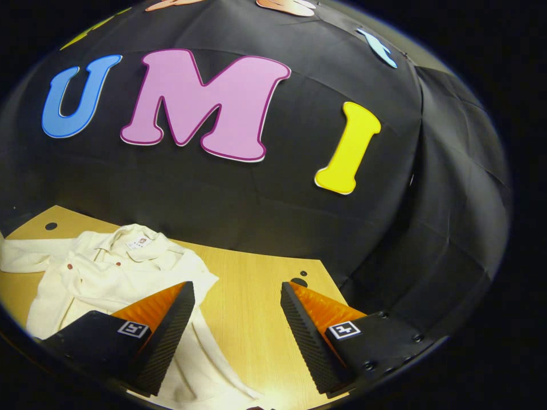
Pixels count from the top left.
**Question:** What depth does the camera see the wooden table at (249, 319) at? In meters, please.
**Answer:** 0.317 m.

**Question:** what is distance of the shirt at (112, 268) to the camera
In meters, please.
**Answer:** 0.266 m.

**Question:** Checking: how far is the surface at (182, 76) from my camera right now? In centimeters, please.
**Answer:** 26.4 cm.

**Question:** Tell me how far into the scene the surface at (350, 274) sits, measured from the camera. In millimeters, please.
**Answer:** 743 mm.

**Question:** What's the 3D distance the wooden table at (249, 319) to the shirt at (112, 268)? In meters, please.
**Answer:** 0.339 m.

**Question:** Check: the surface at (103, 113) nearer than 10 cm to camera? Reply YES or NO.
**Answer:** NO.

